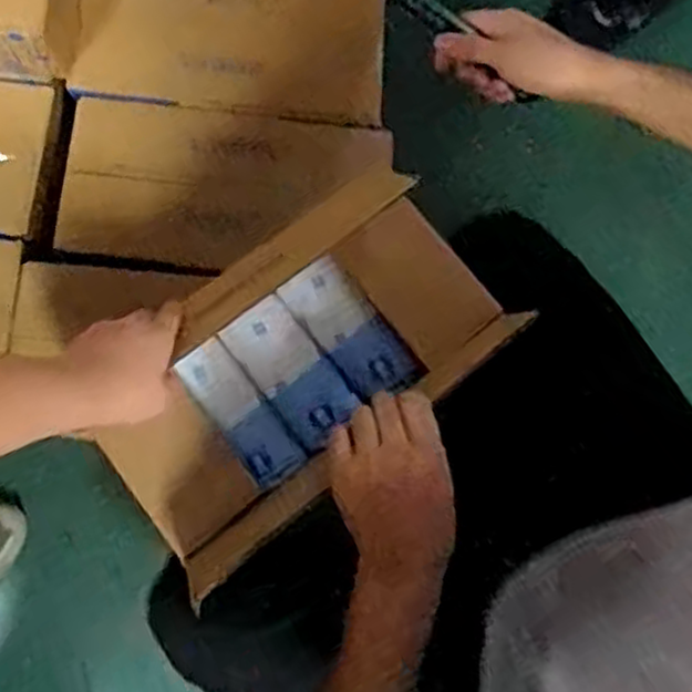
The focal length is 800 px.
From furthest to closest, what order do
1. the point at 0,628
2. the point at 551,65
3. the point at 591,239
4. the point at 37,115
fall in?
1. the point at 0,628
2. the point at 591,239
3. the point at 37,115
4. the point at 551,65

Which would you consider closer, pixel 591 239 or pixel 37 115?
pixel 37 115

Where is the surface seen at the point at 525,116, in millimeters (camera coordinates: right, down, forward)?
(183, -242, 842)

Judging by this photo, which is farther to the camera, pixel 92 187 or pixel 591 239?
pixel 591 239

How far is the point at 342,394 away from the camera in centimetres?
69.3

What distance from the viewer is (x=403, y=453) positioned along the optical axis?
0.576m

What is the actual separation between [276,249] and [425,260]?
130mm

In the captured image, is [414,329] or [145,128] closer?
[414,329]

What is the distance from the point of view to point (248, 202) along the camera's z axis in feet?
2.557

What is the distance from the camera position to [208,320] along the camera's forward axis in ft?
2.026

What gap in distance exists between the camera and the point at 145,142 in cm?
77.3

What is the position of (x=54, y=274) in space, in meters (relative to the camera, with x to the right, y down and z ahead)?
(-0.291, -0.072, 0.770)

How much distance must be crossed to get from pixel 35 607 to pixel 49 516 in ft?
0.391

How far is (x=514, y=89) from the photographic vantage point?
0.707 meters

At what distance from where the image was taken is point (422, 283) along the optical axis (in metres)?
0.696

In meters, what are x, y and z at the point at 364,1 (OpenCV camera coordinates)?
(0.021, -0.346, 0.769)

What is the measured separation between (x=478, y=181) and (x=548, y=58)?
228 millimetres

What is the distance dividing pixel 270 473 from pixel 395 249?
0.212 m

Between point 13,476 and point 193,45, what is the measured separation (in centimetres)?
68.7

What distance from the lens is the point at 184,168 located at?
0.780m

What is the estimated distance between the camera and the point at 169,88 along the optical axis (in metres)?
0.768

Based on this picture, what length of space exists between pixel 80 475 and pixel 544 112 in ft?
2.604

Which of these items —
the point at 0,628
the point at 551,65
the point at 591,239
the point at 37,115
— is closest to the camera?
the point at 551,65
